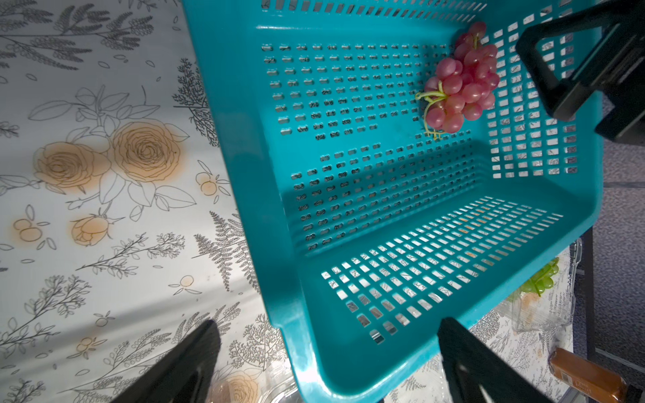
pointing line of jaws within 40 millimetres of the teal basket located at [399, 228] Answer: No.
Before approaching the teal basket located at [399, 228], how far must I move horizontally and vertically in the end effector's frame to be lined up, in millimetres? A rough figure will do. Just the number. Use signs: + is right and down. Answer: [80, 48]
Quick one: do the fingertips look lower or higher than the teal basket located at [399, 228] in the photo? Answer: Lower.
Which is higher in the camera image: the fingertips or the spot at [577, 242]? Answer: The spot at [577, 242].
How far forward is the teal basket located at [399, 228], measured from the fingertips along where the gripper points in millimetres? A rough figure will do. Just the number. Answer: 143
